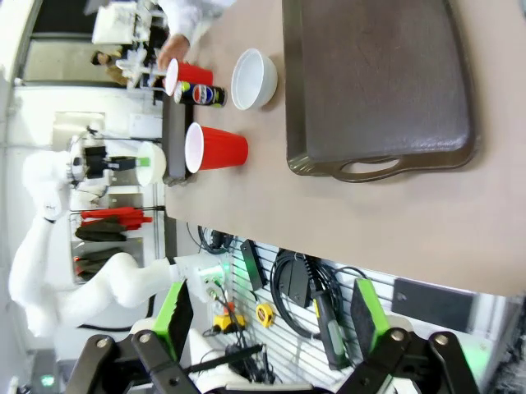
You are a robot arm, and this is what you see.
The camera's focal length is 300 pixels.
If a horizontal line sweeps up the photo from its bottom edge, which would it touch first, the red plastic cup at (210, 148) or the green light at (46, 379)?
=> the green light
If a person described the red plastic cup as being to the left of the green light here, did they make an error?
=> yes
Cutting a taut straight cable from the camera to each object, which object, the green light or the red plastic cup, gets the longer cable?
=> the green light
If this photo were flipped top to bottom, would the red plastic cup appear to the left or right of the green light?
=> right
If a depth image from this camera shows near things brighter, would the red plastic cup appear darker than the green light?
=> no
